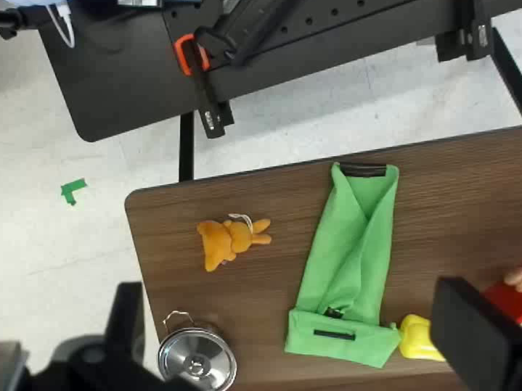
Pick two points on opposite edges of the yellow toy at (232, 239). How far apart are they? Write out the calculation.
Real size ≈ 7.4 cm
Edge pixels: (203, 247), (261, 232)
Size in pixels = sqrt((261 - 203)^2 + (247 - 232)^2) = 60 px
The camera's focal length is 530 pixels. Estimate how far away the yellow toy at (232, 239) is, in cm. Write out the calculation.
Distance = focal length * real size / size in pixels = 530 * 7.4 / 60 = 65.4 cm
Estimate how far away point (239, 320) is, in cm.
69.3
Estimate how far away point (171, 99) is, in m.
0.609
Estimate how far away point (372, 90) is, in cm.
126.8
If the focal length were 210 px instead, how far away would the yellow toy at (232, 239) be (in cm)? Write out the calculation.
Distance = focal length * real size / size in pixels = 210 * 7.4 / 60 = 25.9 cm
